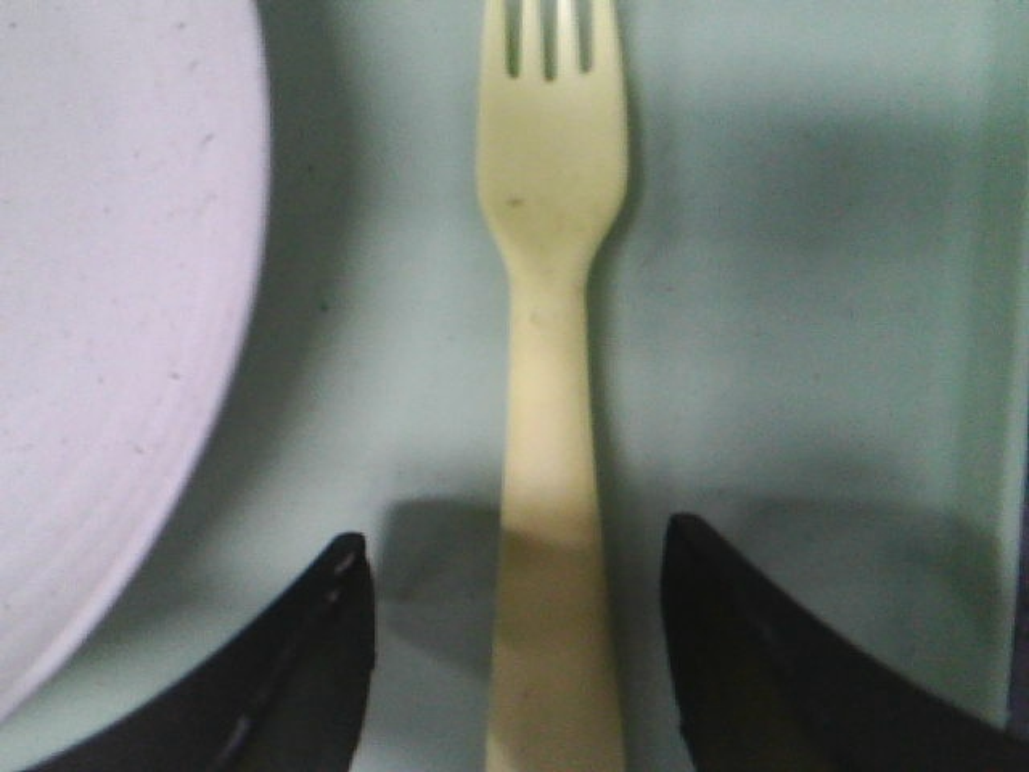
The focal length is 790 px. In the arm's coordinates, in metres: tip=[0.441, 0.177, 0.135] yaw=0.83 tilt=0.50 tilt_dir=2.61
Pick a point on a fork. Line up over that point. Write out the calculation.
Fork: at (553, 402)
Going straight down, the gripper lands at: (534, 579)
Gap right in the image ~ 0.003 m
Gap up in the image ~ 0.027 m
Image right, in the arm's axes = (cos(yaw), sin(yaw)) = (cos(0.83), sin(0.83)) = (0.675, 0.738)
Image up, in the arm's axes = (-sin(yaw), cos(yaw)) = (-0.738, 0.675)
Move = gap right * image right + gap up * image up = 0.003 * (0.675, 0.738) + 0.027 * (-0.738, 0.675) = (-0.018, 0.020) m
Target = tip + move = (0.441, 0.177) + (-0.018, 0.020) = (0.423, 0.197) m
Length of the move = sqrt((-0.018)**2 + 0.020**2) = 0.027 m
Lined up to begin with (within 0.02 m)? 0.027 >= 0.02, so no
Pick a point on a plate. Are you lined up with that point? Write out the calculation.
Plate: at (114, 304)
Going straight down, the gripper lands at: (534, 579)
Gap right in the image ~ -0.072 m
Gap up in the image ~ 0.047 m
Image right, in the arm's axes = (cos(yaw), sin(yaw)) = (cos(0.83), sin(0.83)) = (0.675, 0.738)
Image up, in the arm's axes = (-sin(yaw), cos(yaw)) = (-0.738, 0.675)
Move = gap right * image right + gap up * image up = -0.072 * (0.675, 0.738) + 0.047 * (-0.738, 0.675) = (-0.083, -0.021) m
Target = tip + move = (0.441, 0.177) + (-0.083, -0.021) = (0.358, 0.156) m
Length of the move = sqrt((-0.083)**2 + (-0.021)**2) = 0.086 m
Lined up (within 0.02 m)? 0.086 >= 0.02, so no
